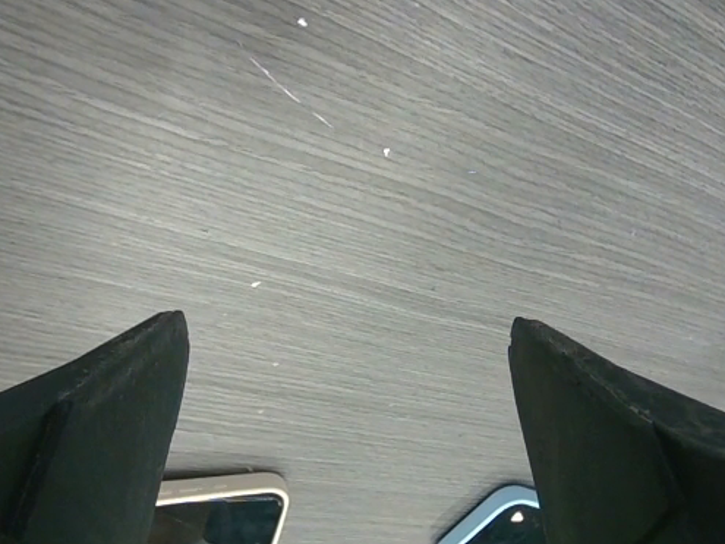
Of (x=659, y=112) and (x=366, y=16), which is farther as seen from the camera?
(x=659, y=112)

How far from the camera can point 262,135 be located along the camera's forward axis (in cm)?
21.4

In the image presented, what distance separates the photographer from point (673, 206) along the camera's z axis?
0.922 feet

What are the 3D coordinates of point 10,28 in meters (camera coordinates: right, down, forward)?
(-0.100, -0.069, 0.175)

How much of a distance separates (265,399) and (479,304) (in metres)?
0.11

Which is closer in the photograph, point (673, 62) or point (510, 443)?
point (673, 62)

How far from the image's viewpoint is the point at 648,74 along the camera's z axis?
0.776 ft

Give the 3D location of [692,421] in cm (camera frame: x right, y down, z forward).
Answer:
(4.3, 2.0, 8.3)

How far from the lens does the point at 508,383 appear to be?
32.8 centimetres

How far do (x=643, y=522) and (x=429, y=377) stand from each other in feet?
0.75

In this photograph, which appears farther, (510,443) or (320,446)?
(510,443)

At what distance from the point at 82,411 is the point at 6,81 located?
0.442ft

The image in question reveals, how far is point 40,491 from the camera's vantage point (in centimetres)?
8.1

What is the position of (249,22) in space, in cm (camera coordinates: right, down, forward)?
(-3.5, -7.6, 19.0)

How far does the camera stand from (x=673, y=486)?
0.242ft

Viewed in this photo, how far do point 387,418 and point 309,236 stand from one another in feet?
0.40

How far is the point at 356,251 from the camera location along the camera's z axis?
253 mm

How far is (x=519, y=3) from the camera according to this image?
208mm

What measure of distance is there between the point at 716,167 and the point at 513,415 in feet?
0.52

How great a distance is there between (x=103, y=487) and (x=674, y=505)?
8.2 cm

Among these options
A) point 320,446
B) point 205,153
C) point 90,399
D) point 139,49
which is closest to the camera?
point 90,399

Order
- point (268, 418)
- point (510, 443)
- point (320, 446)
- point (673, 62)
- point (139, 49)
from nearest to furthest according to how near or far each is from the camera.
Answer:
point (139, 49) → point (673, 62) → point (268, 418) → point (320, 446) → point (510, 443)

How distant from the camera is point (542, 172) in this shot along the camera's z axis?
0.826 ft
